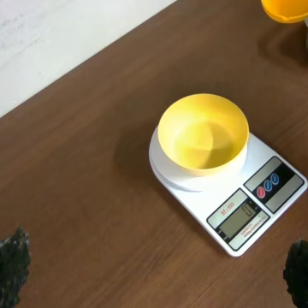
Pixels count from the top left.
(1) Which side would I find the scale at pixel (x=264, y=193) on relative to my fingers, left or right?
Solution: Right.
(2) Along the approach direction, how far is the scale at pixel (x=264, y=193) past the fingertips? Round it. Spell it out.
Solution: Ten inches.
